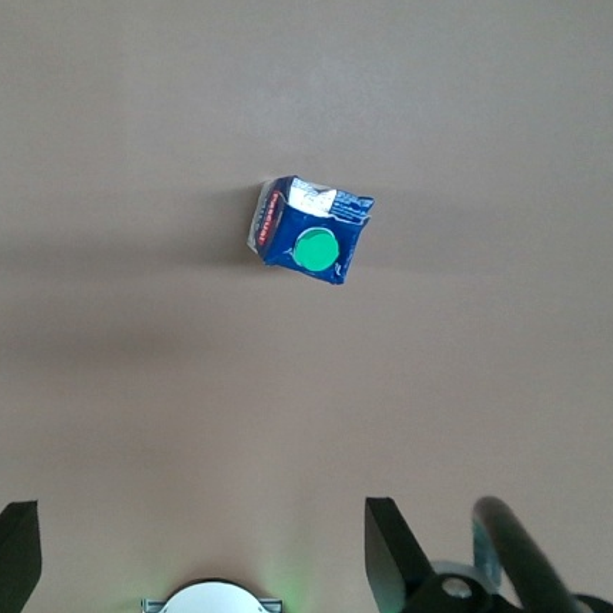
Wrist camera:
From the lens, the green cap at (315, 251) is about 413 millimetres away.
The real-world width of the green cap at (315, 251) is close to 34 millimetres.
